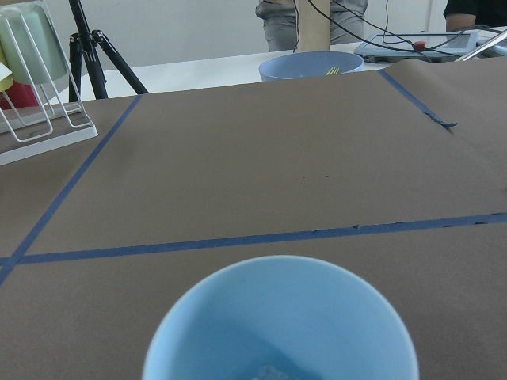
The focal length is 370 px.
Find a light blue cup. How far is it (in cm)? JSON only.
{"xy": [298, 317], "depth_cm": 14.6}
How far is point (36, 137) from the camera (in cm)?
47.1
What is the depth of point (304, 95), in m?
0.538
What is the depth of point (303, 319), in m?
0.146
